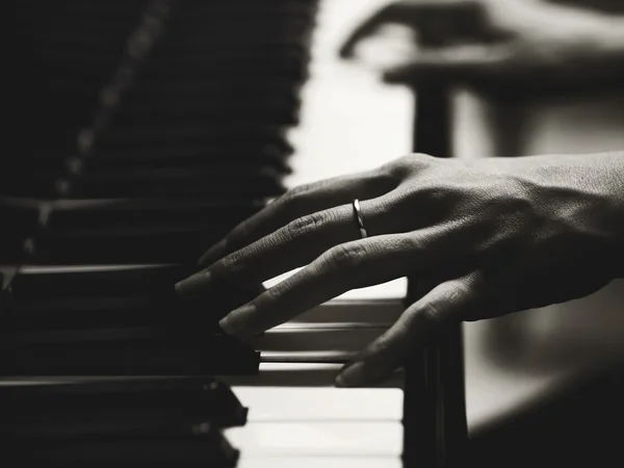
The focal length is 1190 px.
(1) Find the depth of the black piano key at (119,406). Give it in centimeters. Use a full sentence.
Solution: Seen from the camera, the black piano key at (119,406) lies at a depth of 39.5 cm.
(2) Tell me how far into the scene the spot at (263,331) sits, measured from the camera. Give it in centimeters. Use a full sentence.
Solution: Along the camera's viewing axis, the spot at (263,331) is 43.2 cm out.
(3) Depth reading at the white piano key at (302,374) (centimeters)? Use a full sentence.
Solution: The depth of the white piano key at (302,374) is 42.0 cm.
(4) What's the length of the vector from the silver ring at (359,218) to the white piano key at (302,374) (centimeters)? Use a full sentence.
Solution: The Euclidean distance from the silver ring at (359,218) to the white piano key at (302,374) measures 6.7 cm.
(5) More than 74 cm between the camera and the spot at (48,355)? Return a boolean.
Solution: False
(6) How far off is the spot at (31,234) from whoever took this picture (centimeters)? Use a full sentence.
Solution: The camera sees the spot at (31,234) at a depth of 49.3 cm.
